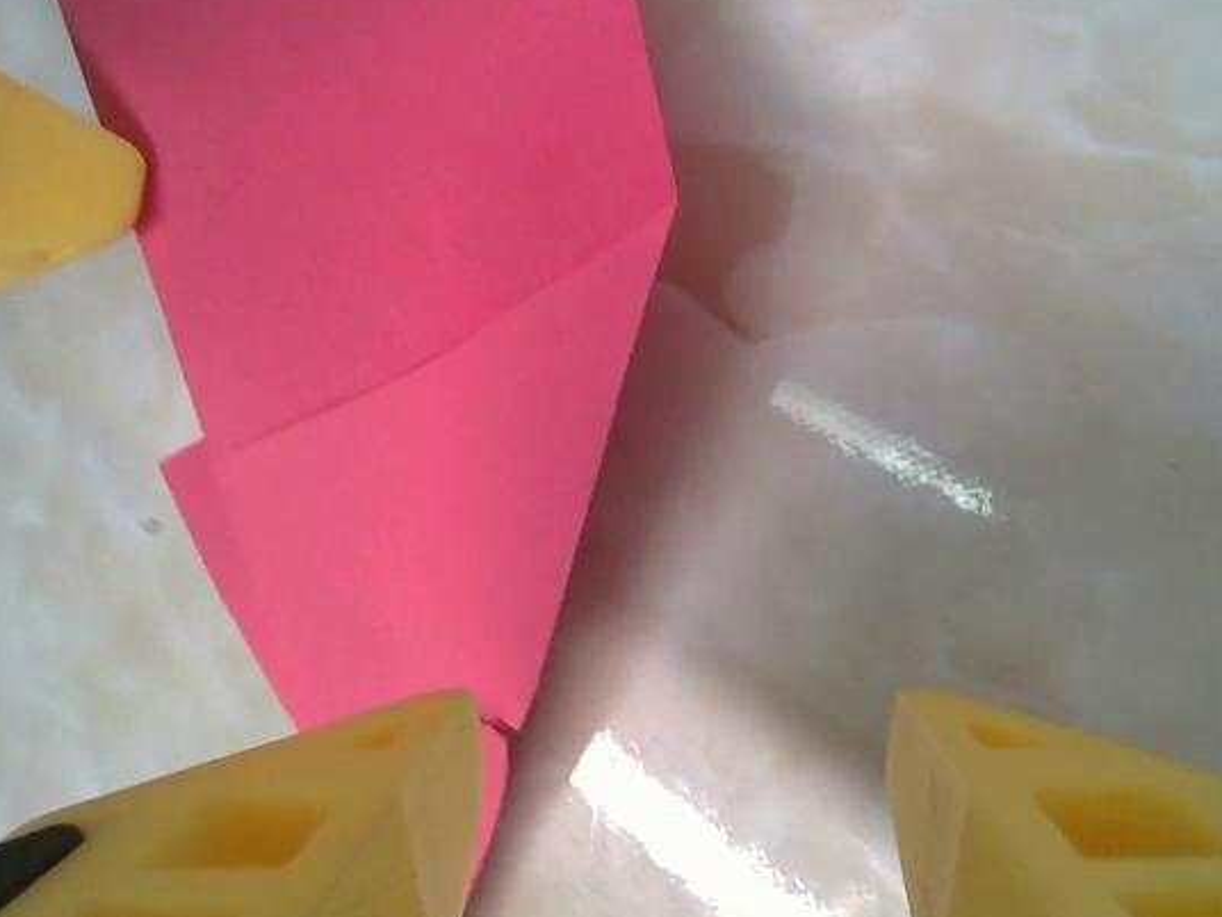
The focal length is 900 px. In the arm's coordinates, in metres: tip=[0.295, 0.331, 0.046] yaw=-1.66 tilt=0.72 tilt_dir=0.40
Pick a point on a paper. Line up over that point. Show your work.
Paper: pixel (365, 53)
Spot straight below the gripper: (780, 687)
Gap right in the image ≈ -0.053 m
Gap up in the image ≈ 0.092 m
Image right, in the arm's axes = (cos(yaw), sin(yaw)) = (cos(-1.66), sin(-1.66)) = (-0.089, -0.996)
Image up, in the arm's axes = (-sin(yaw), cos(yaw)) = (0.996, -0.089)
Move = gap right × image right + gap up × image up = -0.053 × (-0.089, -0.996) + 0.092 × (0.996, -0.089) = (0.096, 0.045) m
Target = tip + move = (0.295, 0.331) + (0.096, 0.045) = (0.391, 0.376) m
Length of the move = √(0.096² + 0.045²) = 0.106 m
Lined up before the move (within 0.02 m)? 0.106 ≥ 0.02, so no
